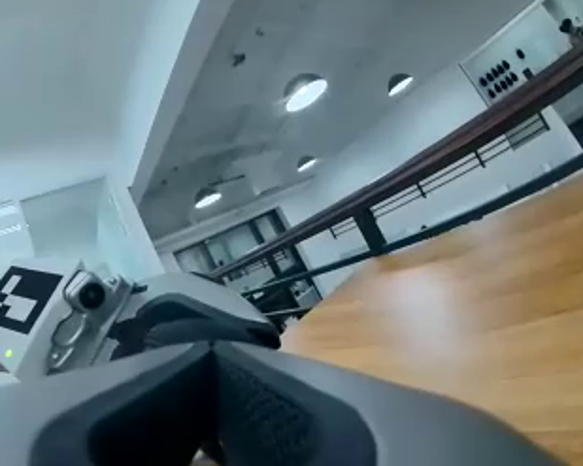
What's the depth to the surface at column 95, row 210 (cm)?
around 254.7 centimeters

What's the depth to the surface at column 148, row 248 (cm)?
around 239.0 centimeters

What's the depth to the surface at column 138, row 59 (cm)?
around 161.2 centimeters

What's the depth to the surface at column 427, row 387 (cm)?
around 30.7 centimeters

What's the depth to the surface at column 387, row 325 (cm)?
around 50.2 centimeters

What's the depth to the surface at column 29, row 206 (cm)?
around 186.4 centimeters

